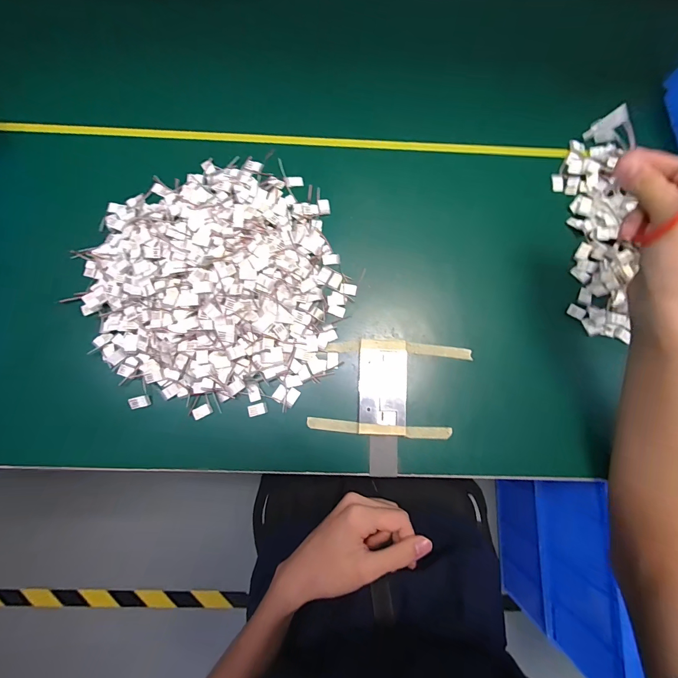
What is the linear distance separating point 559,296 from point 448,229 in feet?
0.50

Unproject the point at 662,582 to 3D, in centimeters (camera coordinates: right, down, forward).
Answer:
(27.6, 20.8, 29.1)

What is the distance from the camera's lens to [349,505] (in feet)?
1.05

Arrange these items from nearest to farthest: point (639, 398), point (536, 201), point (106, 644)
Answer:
point (639, 398), point (536, 201), point (106, 644)

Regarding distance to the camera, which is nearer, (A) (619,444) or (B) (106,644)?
(A) (619,444)

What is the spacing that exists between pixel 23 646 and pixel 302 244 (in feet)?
4.57

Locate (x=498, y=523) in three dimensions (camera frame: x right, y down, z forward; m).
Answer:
(0.496, 0.573, 1.059)

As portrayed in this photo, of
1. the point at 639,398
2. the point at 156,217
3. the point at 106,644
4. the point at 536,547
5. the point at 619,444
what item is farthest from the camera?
the point at 106,644

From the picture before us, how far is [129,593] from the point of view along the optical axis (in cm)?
96.9

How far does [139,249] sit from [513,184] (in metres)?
0.46

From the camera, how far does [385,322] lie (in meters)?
0.39

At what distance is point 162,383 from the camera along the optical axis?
1.179 feet

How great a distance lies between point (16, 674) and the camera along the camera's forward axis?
93.5cm

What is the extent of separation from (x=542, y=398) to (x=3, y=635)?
4.957ft

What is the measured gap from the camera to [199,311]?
0.36 metres

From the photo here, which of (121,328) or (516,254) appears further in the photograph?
(516,254)

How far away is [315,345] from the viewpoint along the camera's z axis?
0.37m

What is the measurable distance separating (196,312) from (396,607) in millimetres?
410

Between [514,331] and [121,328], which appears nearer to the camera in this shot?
[121,328]

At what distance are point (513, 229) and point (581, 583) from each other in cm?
80.9

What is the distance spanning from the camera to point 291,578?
320mm

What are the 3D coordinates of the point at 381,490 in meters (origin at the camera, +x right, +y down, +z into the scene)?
(0.058, 0.205, 0.461)

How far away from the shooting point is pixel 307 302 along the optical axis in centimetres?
38.2
